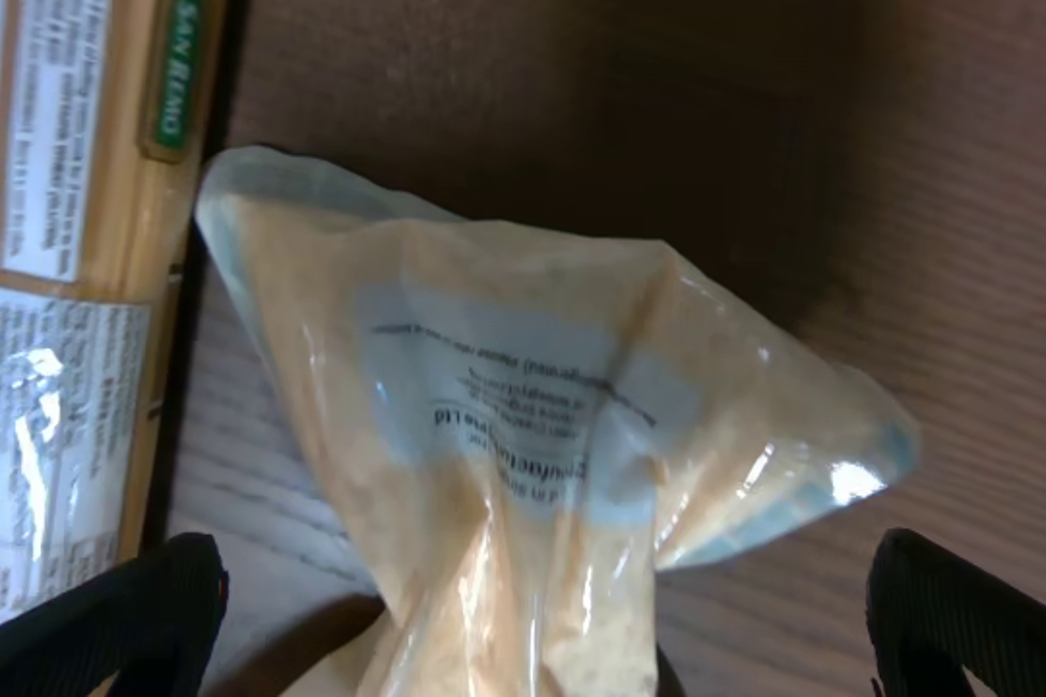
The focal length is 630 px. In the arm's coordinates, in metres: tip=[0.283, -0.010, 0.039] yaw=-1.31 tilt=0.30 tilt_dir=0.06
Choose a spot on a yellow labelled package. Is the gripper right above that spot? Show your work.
Yellow labelled package: pixel (31, 291)
Spot straight below the gripper: (508, 525)
Error right in the picture ≈ -0.081 m
Error up in the picture ≈ 0.041 m
Picture right, in the arm's axes = (cos(yaw), sin(yaw)) = (cos(-1.31), sin(-1.31)) = (0.258, -0.966)
Picture up, in the arm's axes = (-sin(yaw), cos(yaw)) = (0.966, 0.258)
Move = error right · picture right + error up · picture up = -0.081 · (0.258, -0.966) + 0.041 · (0.966, 0.258) = (0.019, 0.089) m
Target = tip + move = (0.283, -0.010) + (0.019, 0.089) = (0.302, 0.079) m
Length of the move = √(0.019² + 0.089²) = 0.091 m
Lined up (within 0.02 m)? 0.091 ≥ 0.02, so no
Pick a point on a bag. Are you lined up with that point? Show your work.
Bag: pixel (535, 426)
Spot straight below the gripper: (508, 525)
Error right in the picture ≈ 0.005 m
Error up in the picture ≈ 0.018 m
Picture right, in the arm's axes = (cos(yaw), sin(yaw)) = (cos(-1.31), sin(-1.31)) = (0.258, -0.966)
Picture up, in the arm's axes = (-sin(yaw), cos(yaw)) = (0.966, 0.258)
Move = error right · picture right + error up · picture up = 0.005 · (0.258, -0.966) + 0.018 · (0.966, 0.258) = (0.019, 0.000) m
Target = tip + move = (0.283, -0.010) + (0.019, 0.000) = (0.302, -0.010) m
Length of the move = √(0.019² + 0.000²) = 0.019 m
Lined up (within 0.02 m)? 0.019 < 0.02, so yes
